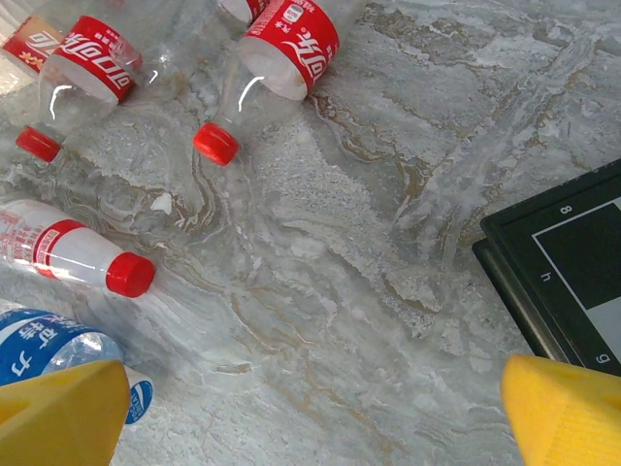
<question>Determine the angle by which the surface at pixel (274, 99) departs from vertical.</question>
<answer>approx. 1°</answer>
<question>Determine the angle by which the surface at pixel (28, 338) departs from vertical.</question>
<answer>approx. 63°</answer>
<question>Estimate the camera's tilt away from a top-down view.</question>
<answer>approx. 27°</answer>
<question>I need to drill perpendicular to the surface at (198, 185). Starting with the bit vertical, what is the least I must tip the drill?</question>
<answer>approx. 0°</answer>
